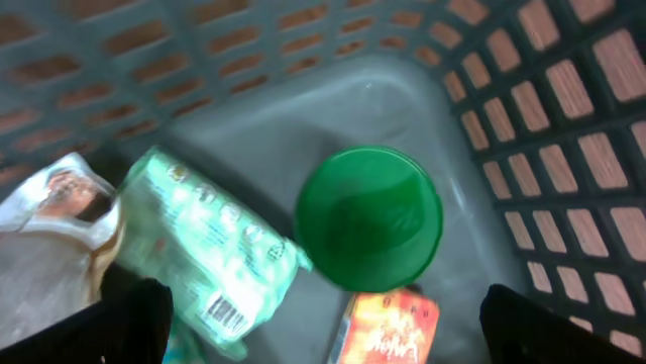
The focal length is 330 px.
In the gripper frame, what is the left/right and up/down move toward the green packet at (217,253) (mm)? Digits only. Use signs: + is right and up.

-63, -51

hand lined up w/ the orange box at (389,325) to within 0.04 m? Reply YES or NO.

NO

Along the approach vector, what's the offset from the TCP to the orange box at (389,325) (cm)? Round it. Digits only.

7

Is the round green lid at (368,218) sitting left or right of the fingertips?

right

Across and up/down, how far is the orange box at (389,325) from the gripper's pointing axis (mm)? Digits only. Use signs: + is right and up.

40, -91

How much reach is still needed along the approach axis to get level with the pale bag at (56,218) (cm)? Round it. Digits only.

6

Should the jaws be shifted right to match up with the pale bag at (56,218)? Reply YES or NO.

NO

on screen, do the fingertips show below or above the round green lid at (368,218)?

below

